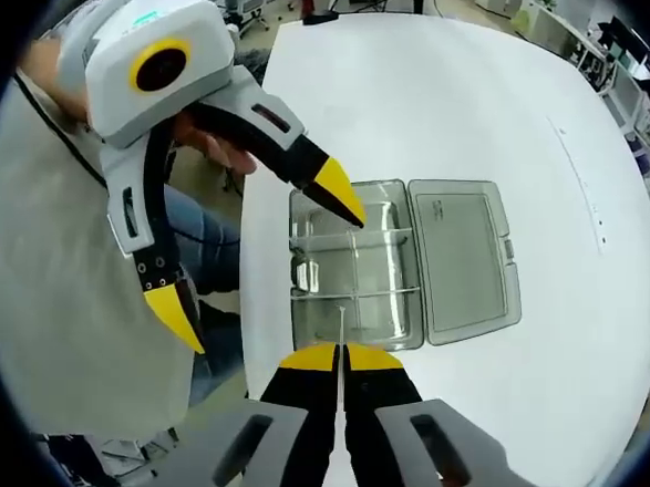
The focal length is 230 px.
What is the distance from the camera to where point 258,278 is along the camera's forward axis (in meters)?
0.262

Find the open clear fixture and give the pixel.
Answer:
(352, 280)

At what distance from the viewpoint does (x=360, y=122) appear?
0.974ft

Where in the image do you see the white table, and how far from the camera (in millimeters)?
(449,104), 286 millimeters

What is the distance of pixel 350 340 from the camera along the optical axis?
0.228 meters

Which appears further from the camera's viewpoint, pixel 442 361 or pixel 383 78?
pixel 383 78

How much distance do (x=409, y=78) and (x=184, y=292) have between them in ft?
1.426

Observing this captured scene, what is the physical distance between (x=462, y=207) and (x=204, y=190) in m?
1.340

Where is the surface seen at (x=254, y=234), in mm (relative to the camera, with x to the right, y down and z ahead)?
(-87, -11, 277)

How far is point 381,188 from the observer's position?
0.762 feet

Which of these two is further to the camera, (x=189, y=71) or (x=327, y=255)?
(x=327, y=255)

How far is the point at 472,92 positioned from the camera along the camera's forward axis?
0.942ft

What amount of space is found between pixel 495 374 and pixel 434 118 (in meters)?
0.356

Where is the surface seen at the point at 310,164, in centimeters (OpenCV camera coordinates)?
(-0.8, -4.5, 12.8)

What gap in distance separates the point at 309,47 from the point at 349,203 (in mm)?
474

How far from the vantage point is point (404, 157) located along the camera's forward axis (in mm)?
272

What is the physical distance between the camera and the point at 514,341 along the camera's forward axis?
192 mm

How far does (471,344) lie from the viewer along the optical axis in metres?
0.204

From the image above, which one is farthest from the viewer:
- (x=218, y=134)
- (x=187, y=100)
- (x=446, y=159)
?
(x=446, y=159)
